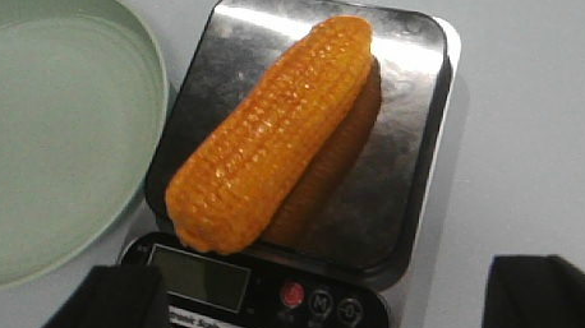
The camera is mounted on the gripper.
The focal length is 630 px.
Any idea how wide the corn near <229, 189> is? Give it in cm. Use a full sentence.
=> The breadth of the corn near <229, 189> is about 4.2 cm.
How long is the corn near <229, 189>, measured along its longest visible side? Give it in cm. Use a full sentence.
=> Measured along its longest side, the corn near <229, 189> is about 13.5 cm.
